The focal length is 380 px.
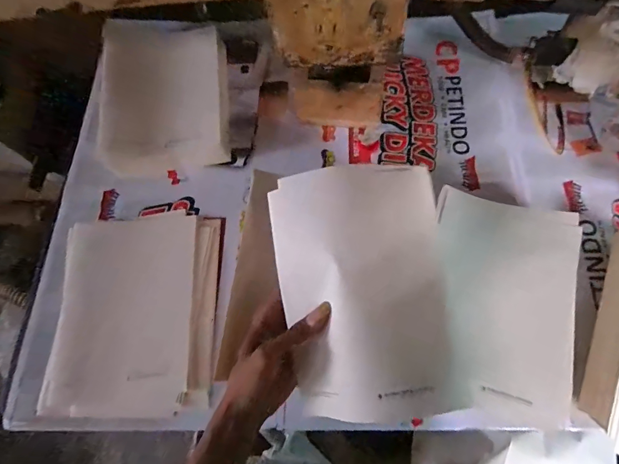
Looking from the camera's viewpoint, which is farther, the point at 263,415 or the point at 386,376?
the point at 263,415

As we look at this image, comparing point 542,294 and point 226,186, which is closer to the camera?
point 542,294

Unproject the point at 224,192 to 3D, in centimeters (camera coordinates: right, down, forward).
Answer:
(-12.5, -5.8, 58.4)

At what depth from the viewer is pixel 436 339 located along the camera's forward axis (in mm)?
322

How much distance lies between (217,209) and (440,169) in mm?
333

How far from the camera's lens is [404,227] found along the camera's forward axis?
33.7cm

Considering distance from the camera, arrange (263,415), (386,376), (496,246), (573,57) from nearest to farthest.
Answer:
(386,376), (263,415), (496,246), (573,57)

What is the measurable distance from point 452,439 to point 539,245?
336mm

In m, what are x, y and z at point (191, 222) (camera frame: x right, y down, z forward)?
(-0.158, -0.012, 0.538)

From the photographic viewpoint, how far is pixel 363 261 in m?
0.34

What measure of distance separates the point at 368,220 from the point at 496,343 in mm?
197

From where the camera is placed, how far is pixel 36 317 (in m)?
0.53

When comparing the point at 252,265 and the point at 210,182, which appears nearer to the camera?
the point at 252,265

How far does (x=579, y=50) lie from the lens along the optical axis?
1.513ft

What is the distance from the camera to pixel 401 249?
33.5 cm

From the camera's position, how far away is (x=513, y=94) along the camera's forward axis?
0.55m

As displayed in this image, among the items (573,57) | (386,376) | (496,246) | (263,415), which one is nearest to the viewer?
(386,376)

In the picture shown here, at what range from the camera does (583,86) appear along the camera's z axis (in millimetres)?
480

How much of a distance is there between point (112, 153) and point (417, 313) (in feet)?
1.50

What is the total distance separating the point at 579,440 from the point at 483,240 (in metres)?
0.35

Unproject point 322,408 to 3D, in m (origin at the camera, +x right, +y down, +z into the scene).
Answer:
(0.013, 0.152, 0.329)

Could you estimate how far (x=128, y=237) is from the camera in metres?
0.54

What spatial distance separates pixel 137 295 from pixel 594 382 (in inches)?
21.56
